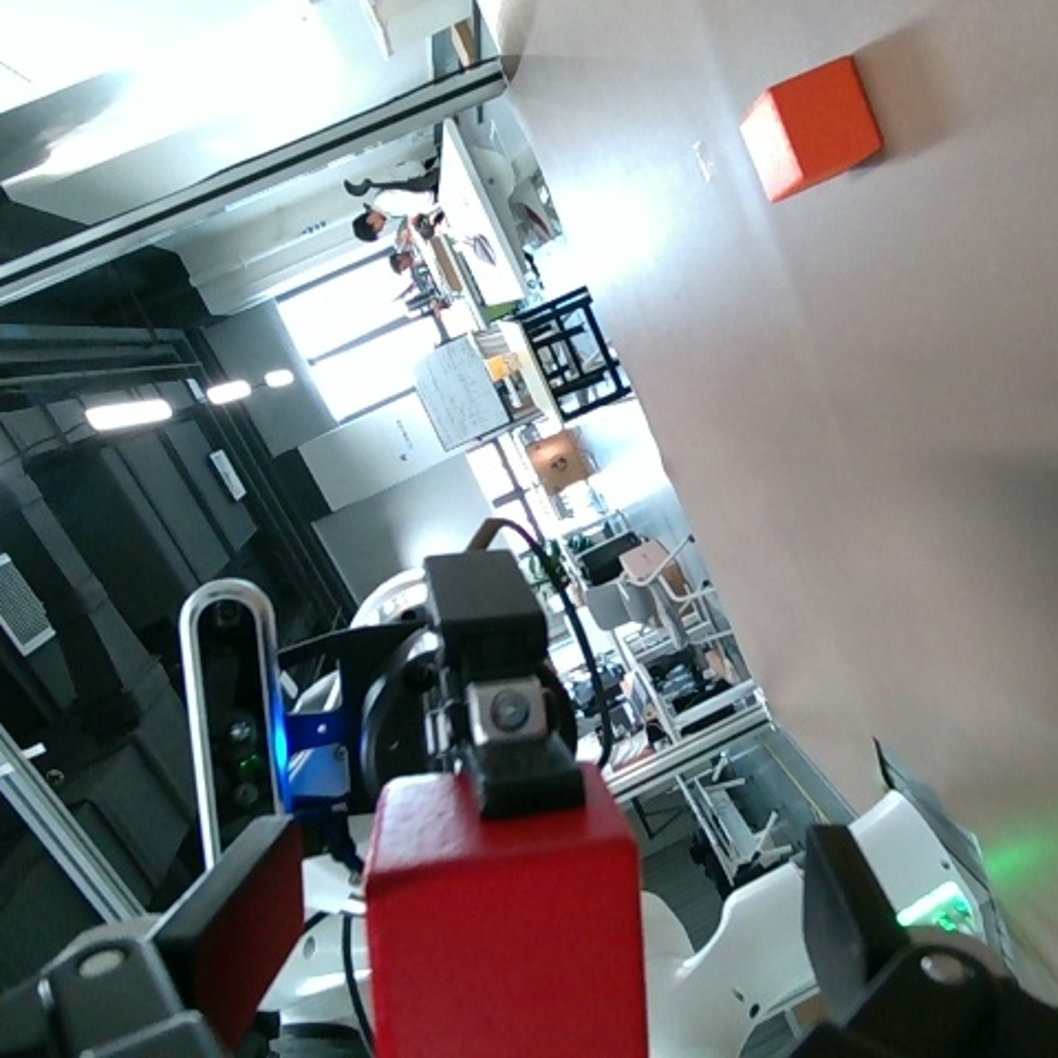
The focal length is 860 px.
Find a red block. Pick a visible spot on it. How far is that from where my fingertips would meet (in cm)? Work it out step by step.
Where the fingertips would meet: pixel (562, 843), depth ~ 16.4 cm
Red block: pixel (508, 920), depth ~ 18.4 cm
Forward = object depth - fingertip depth = 18.4 - 16.4 = 2.0 cm
Right of the fingertips ~ -1.3 cm
Down from the fingertips ~ 2.4 cm
Total distance = sqrt(forward**2 + right**2 + down**2) = sqrt(2.0**2 + (-1.3)**2 + 2.4**2) = 3.4 cm
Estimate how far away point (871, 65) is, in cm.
41.6
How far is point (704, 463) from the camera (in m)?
1.149
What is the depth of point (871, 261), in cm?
49.9
